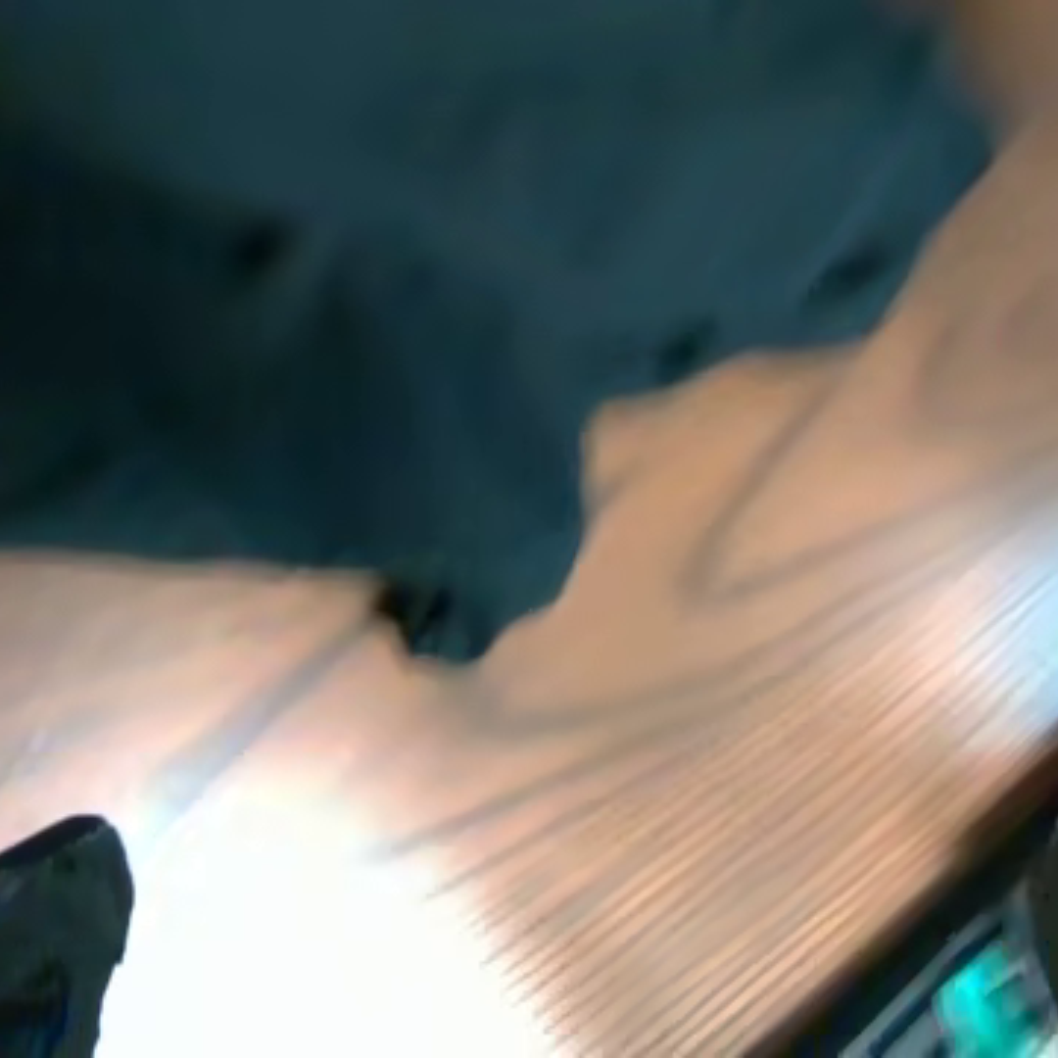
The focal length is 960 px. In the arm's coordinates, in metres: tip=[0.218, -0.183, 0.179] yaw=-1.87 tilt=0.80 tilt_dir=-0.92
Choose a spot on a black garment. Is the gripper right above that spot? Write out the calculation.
Black garment: at (139, 277)
Going straight down, the gripper lands at: (218, 757)
Error right in the picture ≈ -0.029 m
Error up in the picture ≈ 0.126 m
Picture right, in the arm's axes = (cos(yaw), sin(yaw)) = (cos(-1.87), sin(-1.87)) = (-0.295, -0.956)
Picture up, in the arm's axes = (-sin(yaw), cos(yaw)) = (0.956, -0.295)
Move = error right · picture right + error up · picture up = -0.029 · (-0.295, -0.956) + 0.126 · (0.956, -0.295) = (0.129, -0.009) m
New position = tip + move = (0.218, -0.183) + (0.129, -0.009) = (0.347, -0.192) m
Length of the move = √(0.129² + (-0.009)²) = 0.129 m
Lined up (within 0.02 m)? 0.129 ≥ 0.02, so no
